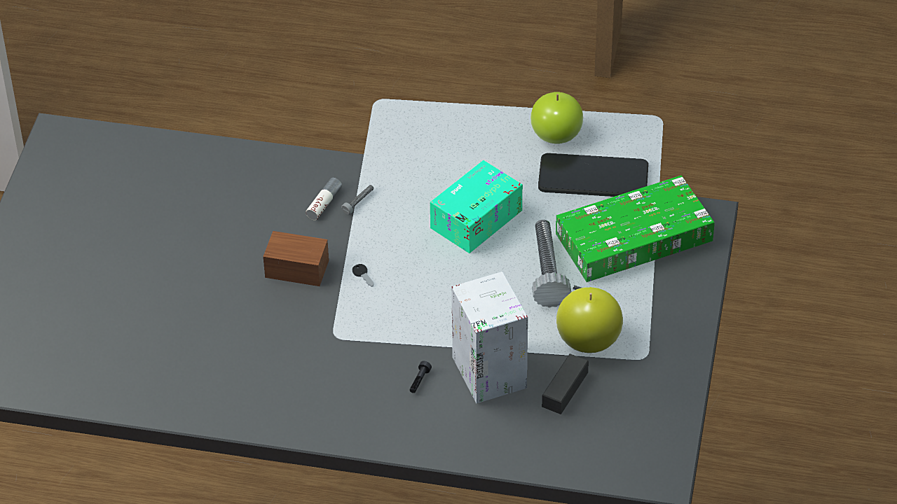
Question: Estimate the distance from the camera to the point at (600, 327). Roughly is fine.
Answer: 304 cm.

Question: Where along the depth axis is the phone at (591, 174), counting from the camera? Roughly is fine.
Answer: 329 cm.

Question: If I'm looking through this camera, how far away is the bolt at (549, 280)? Roughly is fine.
Answer: 311 cm.

Question: Say the depth of the box at (634, 228). Roughly is fine.
Answer: 318 cm.

